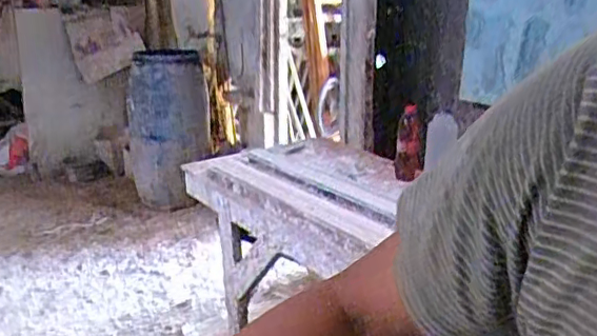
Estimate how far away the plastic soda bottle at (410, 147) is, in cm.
187.3
